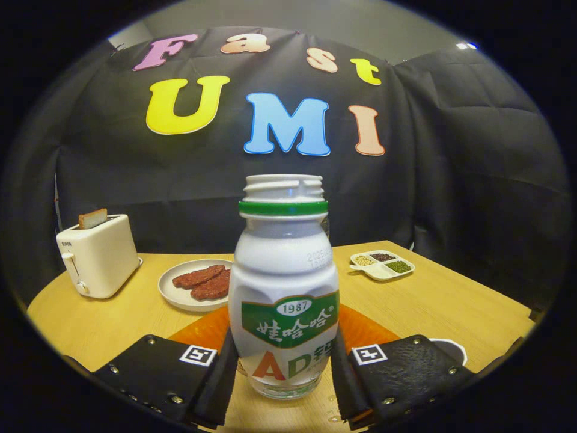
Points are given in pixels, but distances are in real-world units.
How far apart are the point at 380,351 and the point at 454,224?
37.88 inches

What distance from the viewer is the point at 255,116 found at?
2.086ft

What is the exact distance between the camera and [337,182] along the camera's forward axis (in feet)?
2.49

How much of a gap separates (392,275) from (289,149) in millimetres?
579

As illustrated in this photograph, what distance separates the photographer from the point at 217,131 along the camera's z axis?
60.6cm

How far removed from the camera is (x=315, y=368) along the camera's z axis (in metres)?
0.08

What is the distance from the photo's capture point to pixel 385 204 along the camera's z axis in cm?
82.6

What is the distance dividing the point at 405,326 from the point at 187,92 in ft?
3.23

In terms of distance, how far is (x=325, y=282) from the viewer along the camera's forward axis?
77 millimetres

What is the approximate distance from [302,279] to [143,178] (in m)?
0.72

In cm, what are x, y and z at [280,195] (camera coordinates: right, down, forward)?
(-0.3, -0.9, 7.6)

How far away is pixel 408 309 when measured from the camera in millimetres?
279

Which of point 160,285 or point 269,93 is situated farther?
point 269,93

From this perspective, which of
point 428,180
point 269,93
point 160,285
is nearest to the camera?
point 160,285

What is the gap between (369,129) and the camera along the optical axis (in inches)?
29.17

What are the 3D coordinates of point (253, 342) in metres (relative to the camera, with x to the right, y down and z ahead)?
(-0.017, 0.068, 0.075)

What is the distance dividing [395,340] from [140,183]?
2.534 ft

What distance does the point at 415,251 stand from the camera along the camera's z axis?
86.8 centimetres

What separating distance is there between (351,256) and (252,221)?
48.0 centimetres

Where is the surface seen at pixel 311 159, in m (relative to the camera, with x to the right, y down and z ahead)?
(0.085, -0.250, 0.716)

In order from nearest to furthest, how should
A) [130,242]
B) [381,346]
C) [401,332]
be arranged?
[381,346] < [401,332] < [130,242]

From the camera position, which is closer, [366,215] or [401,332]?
[401,332]
